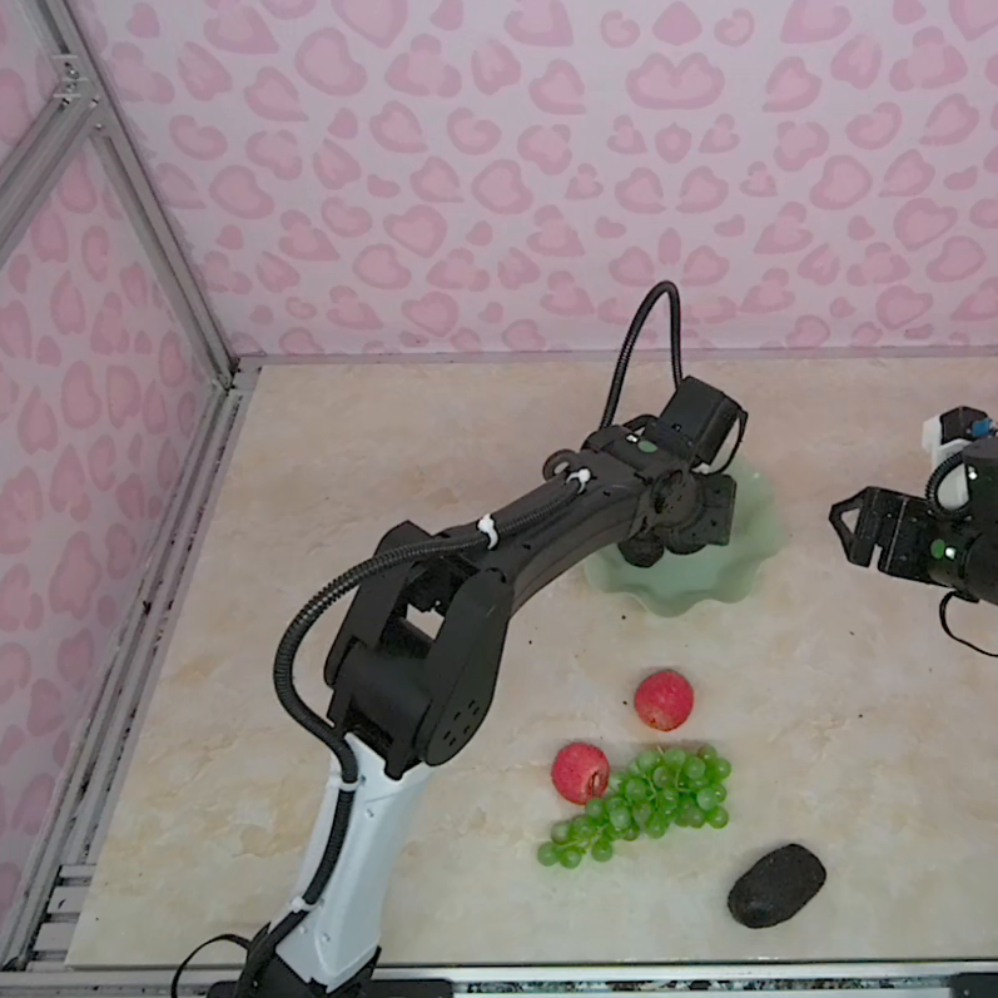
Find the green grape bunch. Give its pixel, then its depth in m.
(656, 790), 0.829 m
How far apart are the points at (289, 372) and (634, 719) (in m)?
0.660
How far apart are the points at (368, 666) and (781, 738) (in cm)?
47.6
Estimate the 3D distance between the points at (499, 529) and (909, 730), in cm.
53.2
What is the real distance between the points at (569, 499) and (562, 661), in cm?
35.6
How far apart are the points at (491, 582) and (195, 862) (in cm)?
51.0
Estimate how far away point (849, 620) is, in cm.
98.9
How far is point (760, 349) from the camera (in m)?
1.270
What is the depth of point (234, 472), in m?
1.132
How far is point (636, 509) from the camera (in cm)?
70.1
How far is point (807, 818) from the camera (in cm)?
86.1
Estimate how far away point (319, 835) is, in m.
0.612
